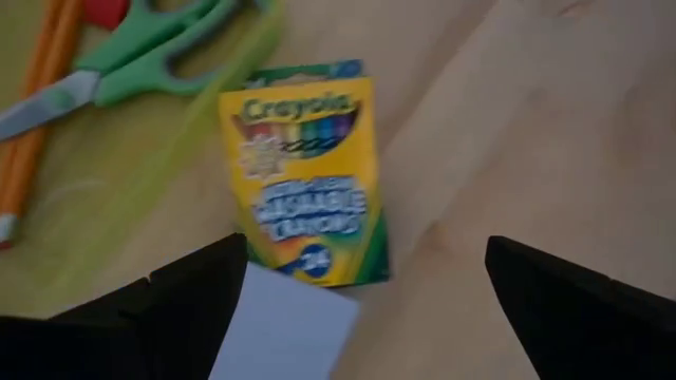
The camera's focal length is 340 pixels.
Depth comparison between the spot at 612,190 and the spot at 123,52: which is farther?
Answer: The spot at 612,190
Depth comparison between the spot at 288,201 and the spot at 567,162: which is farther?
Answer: The spot at 567,162
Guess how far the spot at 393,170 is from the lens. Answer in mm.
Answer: 190 mm
